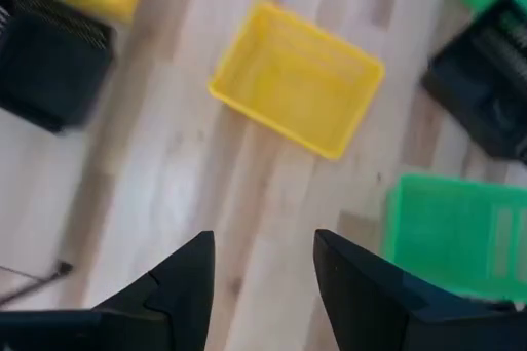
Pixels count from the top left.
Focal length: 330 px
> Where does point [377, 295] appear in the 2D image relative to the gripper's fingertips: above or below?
Below.
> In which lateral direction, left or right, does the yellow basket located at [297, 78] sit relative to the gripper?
Right.
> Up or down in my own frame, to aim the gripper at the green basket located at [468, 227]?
Down.
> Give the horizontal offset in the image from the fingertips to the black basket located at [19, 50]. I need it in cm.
24.6 centimetres to the left.
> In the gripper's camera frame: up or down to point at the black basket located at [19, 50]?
Up.
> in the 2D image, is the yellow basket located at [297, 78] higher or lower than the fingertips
Higher.
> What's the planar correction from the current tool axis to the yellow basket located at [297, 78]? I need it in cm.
6.5 centimetres to the right; 4.3 centimetres up.
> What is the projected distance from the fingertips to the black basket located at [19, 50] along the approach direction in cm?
29.4 centimetres.
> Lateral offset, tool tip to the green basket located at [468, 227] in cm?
26.3 centimetres to the right.
